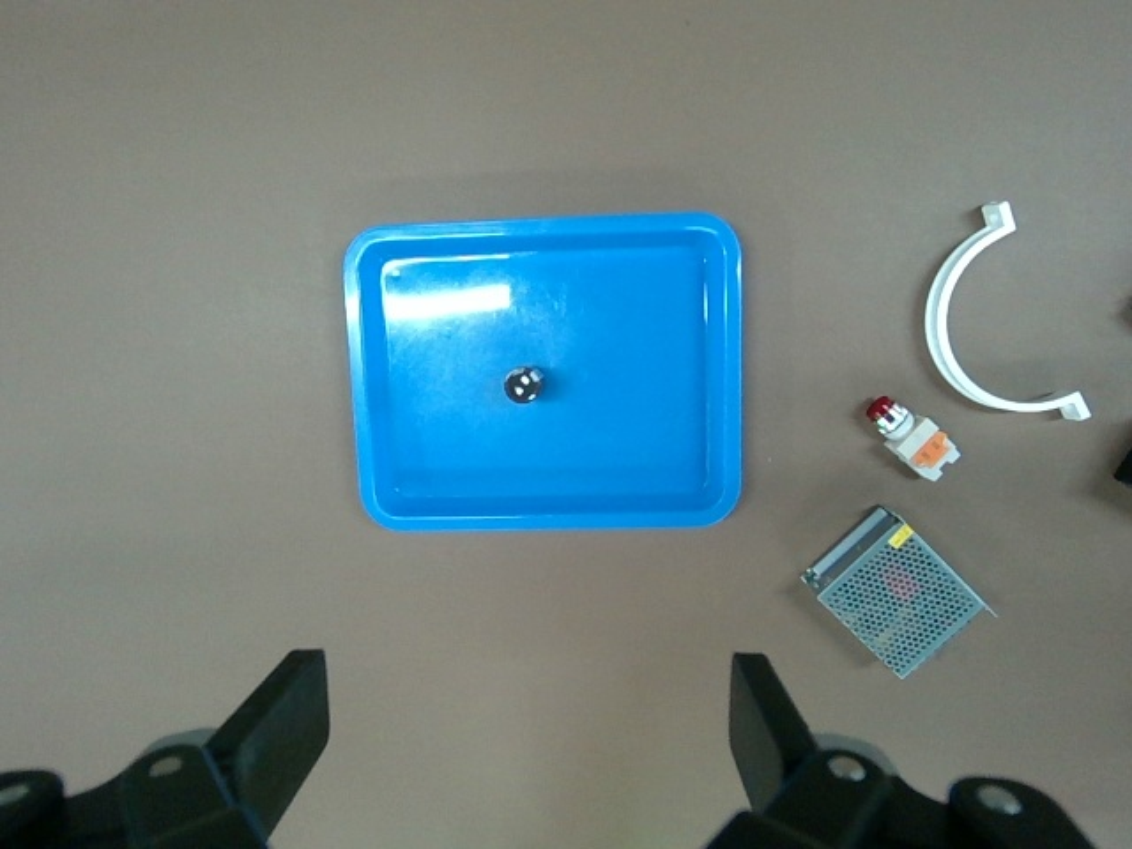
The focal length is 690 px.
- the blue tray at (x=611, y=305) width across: 13.1 inches.
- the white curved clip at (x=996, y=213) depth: 22.0 inches.
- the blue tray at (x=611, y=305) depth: 23.7 inches.
